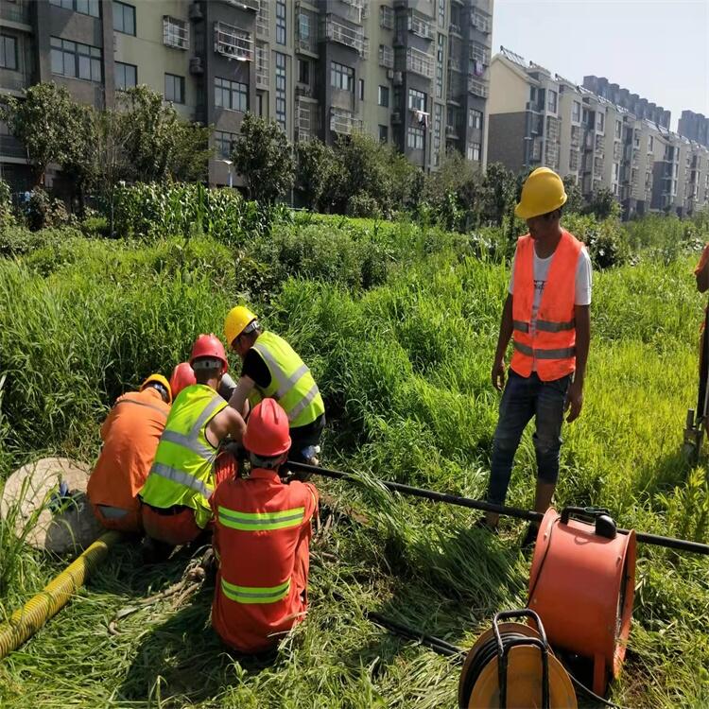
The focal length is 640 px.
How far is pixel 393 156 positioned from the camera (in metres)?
36.4

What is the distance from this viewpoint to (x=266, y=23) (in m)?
34.5

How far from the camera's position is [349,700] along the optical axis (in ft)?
8.53

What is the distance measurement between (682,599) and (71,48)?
29.6 metres

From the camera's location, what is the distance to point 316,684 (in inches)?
106

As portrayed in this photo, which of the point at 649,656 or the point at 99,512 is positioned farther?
the point at 99,512

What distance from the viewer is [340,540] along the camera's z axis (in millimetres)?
3824

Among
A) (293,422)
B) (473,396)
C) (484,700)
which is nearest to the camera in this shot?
(484,700)

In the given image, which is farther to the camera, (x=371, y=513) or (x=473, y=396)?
(x=473, y=396)

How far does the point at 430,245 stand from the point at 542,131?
59889 millimetres

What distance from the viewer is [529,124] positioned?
62.2 m

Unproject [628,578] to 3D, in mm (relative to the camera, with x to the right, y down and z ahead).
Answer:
(1205, 985, 2826)

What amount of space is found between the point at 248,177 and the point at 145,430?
72.6 feet

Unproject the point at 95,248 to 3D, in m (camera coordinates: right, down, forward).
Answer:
(-3.28, -1.34, 8.10)

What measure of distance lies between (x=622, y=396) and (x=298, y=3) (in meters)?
37.7

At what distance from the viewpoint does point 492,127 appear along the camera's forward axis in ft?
215

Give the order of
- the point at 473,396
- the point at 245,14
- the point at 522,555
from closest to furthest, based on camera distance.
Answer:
the point at 522,555
the point at 473,396
the point at 245,14

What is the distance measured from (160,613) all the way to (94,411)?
2215 millimetres

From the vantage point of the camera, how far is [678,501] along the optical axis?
12.6 ft

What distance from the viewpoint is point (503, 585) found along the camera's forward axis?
333 centimetres

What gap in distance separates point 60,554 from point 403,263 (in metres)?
6.26

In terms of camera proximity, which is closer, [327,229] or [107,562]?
[107,562]

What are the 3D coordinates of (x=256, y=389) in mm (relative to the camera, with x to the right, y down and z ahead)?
(-644, 227, 4223)
